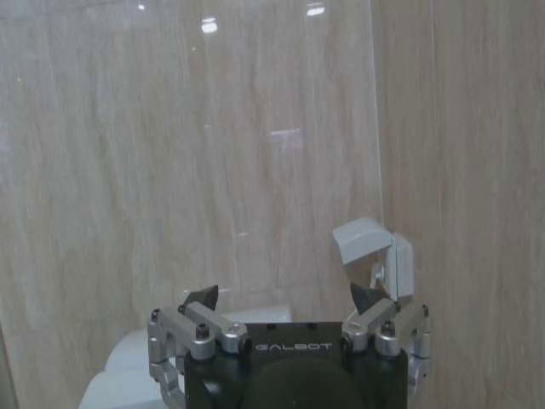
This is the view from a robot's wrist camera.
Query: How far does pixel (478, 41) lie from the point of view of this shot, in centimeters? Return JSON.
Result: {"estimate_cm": 37}
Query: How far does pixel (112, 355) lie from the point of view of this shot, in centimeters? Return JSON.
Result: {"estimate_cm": 60}
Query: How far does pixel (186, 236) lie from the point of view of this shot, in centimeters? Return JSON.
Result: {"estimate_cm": 72}
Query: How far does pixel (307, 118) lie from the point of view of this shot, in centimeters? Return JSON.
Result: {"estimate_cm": 69}
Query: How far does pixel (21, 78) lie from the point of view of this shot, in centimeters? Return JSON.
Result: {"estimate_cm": 70}
